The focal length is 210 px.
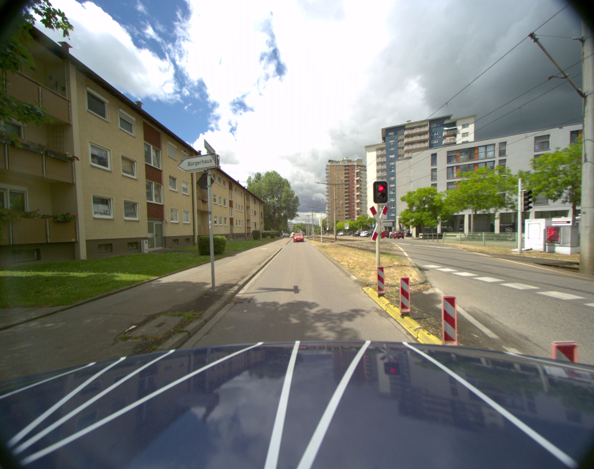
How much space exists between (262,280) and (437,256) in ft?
35.0

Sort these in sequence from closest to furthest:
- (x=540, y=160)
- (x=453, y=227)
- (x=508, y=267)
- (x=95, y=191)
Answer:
(x=508, y=267) < (x=95, y=191) < (x=540, y=160) < (x=453, y=227)

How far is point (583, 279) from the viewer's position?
617cm

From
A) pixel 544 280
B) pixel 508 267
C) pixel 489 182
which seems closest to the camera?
pixel 544 280

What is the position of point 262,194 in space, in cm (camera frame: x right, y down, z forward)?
(-1128, -1328, 6587)

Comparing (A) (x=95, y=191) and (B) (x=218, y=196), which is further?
(B) (x=218, y=196)

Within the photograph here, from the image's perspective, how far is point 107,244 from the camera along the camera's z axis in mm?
11740

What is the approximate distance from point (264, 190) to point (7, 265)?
197 feet

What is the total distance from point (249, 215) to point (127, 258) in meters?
32.1

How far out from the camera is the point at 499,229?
34685mm

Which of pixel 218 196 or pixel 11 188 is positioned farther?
pixel 218 196

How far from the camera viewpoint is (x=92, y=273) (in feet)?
24.1

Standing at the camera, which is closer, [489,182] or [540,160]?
[540,160]

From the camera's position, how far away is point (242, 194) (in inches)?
1555

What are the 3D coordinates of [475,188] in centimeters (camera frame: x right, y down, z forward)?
(1694, -465, 1994)

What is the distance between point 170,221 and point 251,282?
13770 millimetres

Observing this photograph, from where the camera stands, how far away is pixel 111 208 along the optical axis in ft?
39.6

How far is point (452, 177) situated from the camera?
37.7 m

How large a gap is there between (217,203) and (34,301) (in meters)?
23.8

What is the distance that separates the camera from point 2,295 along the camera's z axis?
196 inches

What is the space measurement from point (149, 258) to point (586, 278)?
17.9 m

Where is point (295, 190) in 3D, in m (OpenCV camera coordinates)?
(-1.12, -16.19, 72.64)

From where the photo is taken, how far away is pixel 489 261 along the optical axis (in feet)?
33.0
